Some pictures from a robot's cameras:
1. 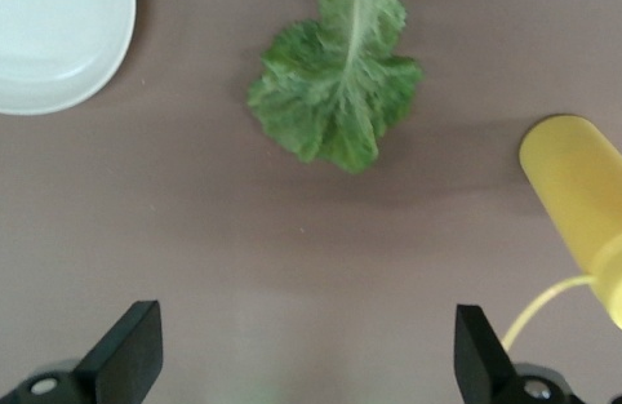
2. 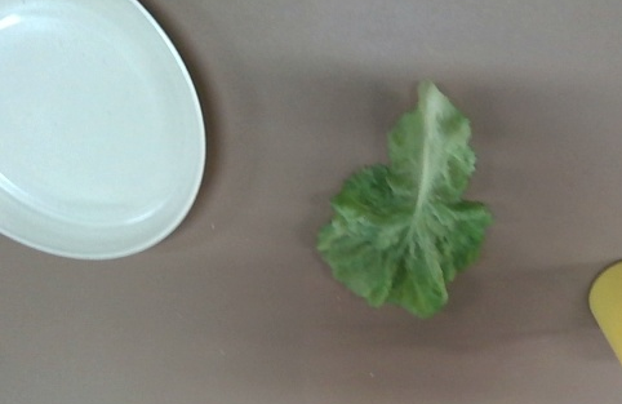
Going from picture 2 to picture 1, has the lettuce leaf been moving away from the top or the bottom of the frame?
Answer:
The bottom
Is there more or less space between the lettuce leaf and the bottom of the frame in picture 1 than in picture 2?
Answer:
More
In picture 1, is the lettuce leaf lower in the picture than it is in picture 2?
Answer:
No
